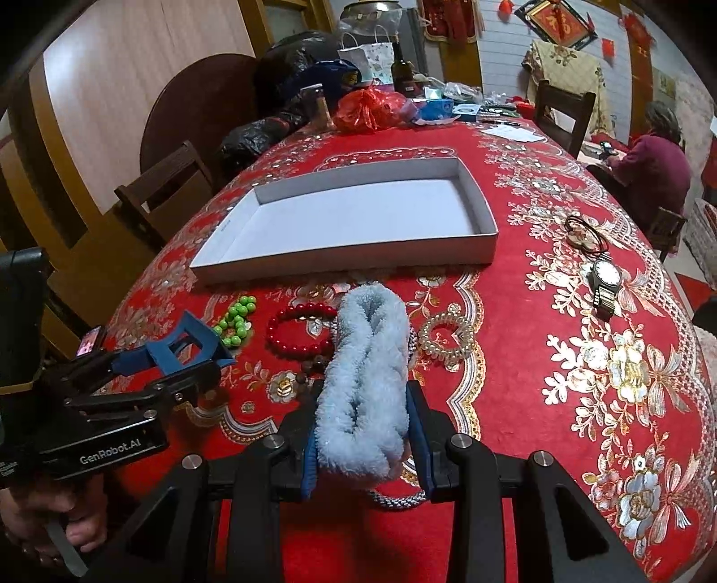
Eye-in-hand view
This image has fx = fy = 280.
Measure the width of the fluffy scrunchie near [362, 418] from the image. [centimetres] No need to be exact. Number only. 3
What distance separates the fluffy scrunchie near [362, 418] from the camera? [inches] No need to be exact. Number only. 4
